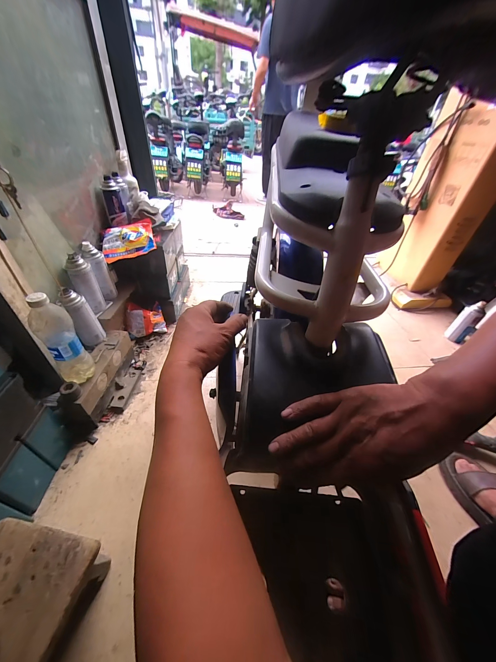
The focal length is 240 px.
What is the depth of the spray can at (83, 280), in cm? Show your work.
Edge pixels: (71, 253), (98, 315)
Physical size ≈ 17.8 cm
Size in pixels = √((98 - 71)² + (315 - 253)²) = 68 px
Depth = focal length × physical size / size in pixels = 240 × 17.8 / 68 = 62.8 cm
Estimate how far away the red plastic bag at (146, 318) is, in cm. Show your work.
Edge pixels: (125, 322), (165, 322)
Physical size ≈ 14.3 cm
Size in pixels = 165 - 125 = 40 px
Depth = focal length × physical size / size in pixels = 240 × 14.3 / 40 = 85.8 cm
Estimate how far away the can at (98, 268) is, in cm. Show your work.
Edge pixels: (84, 241), (115, 298)
Physical size ≈ 18.6 cm
Size in pixels = √((115 - 84)² + (298 - 241)²) = 65 px
Depth = focal length × physical size / size in pixels = 240 × 18.6 / 65 = 68.7 cm
